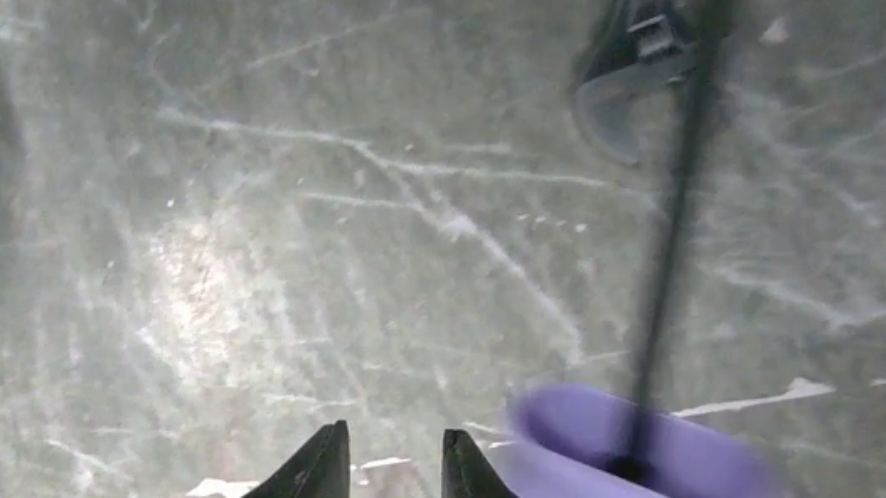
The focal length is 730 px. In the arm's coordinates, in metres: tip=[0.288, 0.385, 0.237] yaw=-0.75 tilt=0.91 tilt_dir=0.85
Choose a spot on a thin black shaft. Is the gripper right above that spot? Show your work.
Thin black shaft: at (657, 286)
Spot straight below the gripper: (431, 404)
Offset right in the picture ≈ 0.113 m
Offset up in the picture ≈ 0.059 m
Picture right, in the arm's axes = (cos(yaw), sin(yaw)) = (cos(-0.75), sin(-0.75)) = (0.732, -0.682)
Picture up, in the arm's axes = (-sin(yaw), cos(yaw)) = (0.682, 0.732)
Move = offset right × picture right + offset up × picture up = 0.113 × (0.732, -0.682) + 0.059 × (0.682, 0.732) = (0.123, -0.034) m
New position = tip + move = (0.288, 0.385) + (0.123, -0.034) = (0.411, 0.351) m
Distance to move = √(0.123² + (-0.034)²) = 0.128 m
Lined up (within 0.02 m)? 0.128 ≥ 0.02, so no
